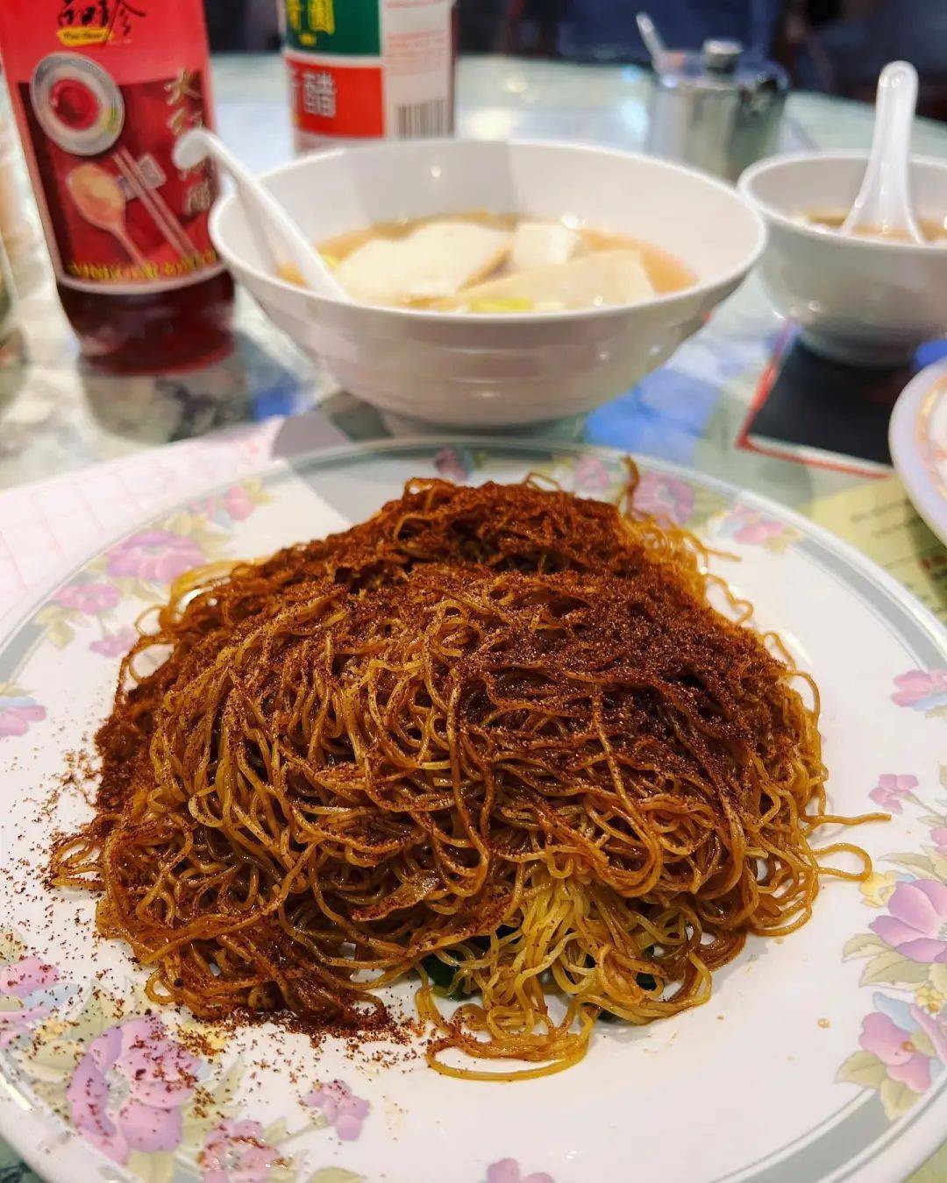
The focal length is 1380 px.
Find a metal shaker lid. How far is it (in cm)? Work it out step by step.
Pixel: (721, 70)
Endpoints: (663, 67), (787, 76)
Size in pixels = √((787 − 663)² + (76 − 67)²) = 124 px
Real size ≈ 5.7 cm
Depth = focal length × real size / size in pixels = 1380 × 5.7 / 124 = 63.4 cm
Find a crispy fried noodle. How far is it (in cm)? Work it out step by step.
Pixel: (455, 776)
Endpoints: (58, 847), (815, 753)
Size in pixels = √((815 − 58)² + (847 − 753)²) = 763 px
Real size ≈ 19.8 cm
Depth = focal length × real size / size in pixels = 1380 × 19.8 / 763 = 35.8 cm
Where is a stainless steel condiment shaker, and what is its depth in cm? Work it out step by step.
Pixel: (716, 108)
Endpoints: (650, 122), (785, 94)
Size in pixels = √((785 − 650)² + (122 − 94)²) = 138 px
Real size ≈ 6.4 cm
Depth = focal length × real size / size in pixels = 1380 × 6.4 / 138 = 64.0 cm
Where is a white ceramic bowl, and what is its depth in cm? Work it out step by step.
Pixel: (494, 343)
Endpoints: (239, 277), (755, 258)
Size in pixels = √((755 − 239)² + (277 − 258)²) = 516 px
Real size ≈ 17.2 cm
Depth = focal length × real size / size in pixels = 1380 × 17.2 / 516 = 46.0 cm
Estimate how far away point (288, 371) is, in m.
0.553
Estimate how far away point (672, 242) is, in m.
0.523
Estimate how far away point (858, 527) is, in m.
0.458
